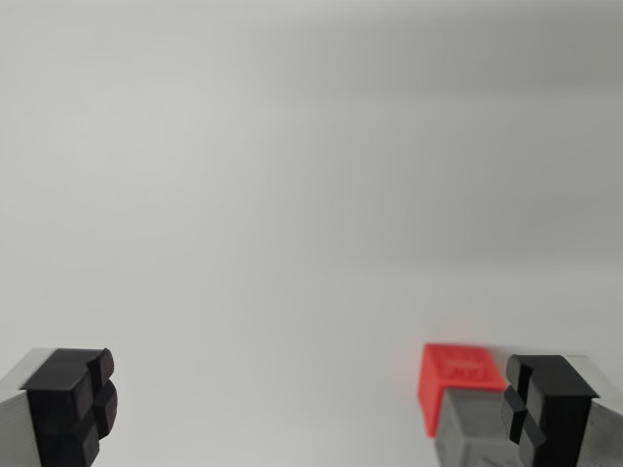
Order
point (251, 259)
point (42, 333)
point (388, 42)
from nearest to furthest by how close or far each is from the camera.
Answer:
point (388, 42) < point (251, 259) < point (42, 333)

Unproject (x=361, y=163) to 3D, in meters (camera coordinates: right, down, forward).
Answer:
(0.033, -0.055, 0.381)

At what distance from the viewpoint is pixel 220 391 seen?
452 millimetres

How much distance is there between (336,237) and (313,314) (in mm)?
73

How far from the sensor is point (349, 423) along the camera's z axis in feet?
1.508

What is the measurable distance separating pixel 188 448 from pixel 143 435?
0.044 metres

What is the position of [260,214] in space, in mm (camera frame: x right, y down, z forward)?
(-47, -17, 397)

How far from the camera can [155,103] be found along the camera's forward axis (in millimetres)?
372

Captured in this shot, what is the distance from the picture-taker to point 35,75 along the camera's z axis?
1.207 ft

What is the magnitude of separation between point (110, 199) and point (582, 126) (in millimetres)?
366

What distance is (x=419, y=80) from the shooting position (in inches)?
14.19

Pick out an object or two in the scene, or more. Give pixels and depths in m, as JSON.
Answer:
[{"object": "grey cube", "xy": [471, 433], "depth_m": 0.341}]

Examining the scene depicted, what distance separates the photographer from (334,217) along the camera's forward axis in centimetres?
39.6

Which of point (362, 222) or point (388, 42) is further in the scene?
point (362, 222)

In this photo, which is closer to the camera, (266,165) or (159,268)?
(266,165)

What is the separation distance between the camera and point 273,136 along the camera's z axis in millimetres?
377

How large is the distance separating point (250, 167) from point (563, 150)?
9.35 inches

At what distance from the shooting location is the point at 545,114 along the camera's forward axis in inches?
14.38
